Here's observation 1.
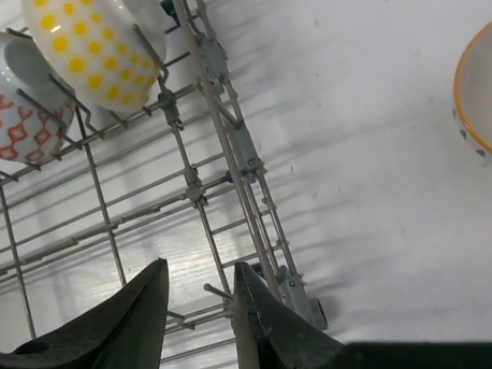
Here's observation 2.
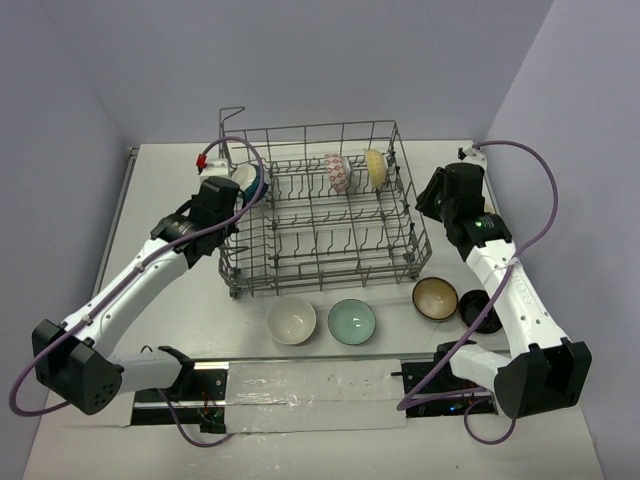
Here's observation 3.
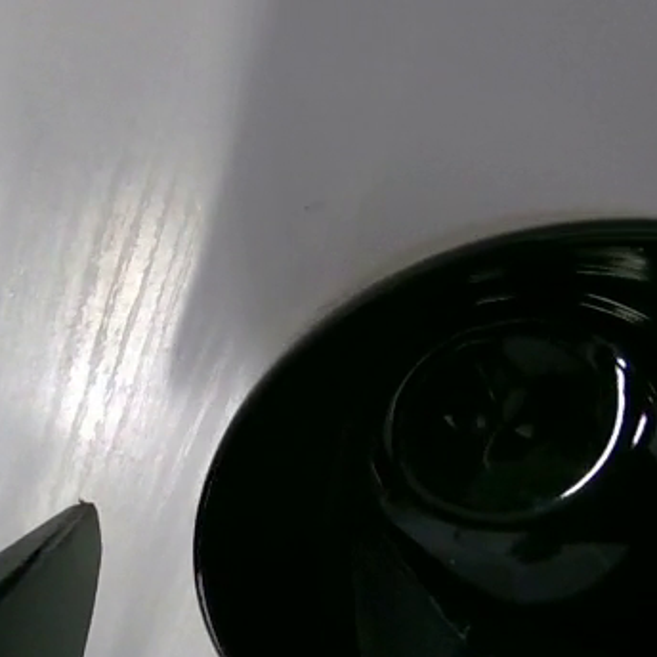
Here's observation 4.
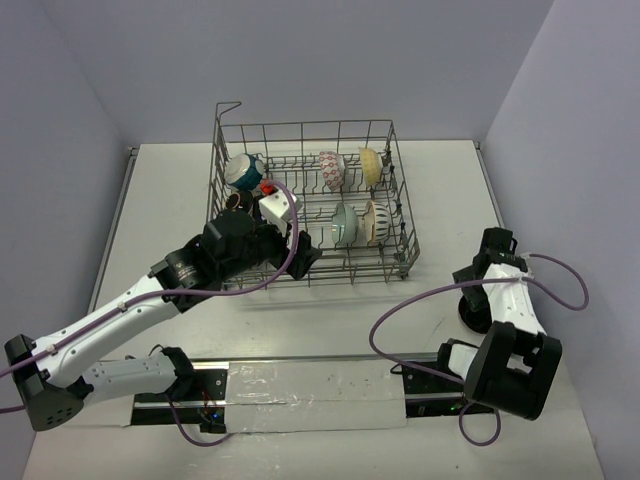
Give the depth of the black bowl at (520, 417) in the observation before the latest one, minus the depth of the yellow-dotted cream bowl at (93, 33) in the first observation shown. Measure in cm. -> -13.4 centimetres
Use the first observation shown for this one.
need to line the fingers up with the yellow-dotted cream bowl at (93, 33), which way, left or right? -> Left
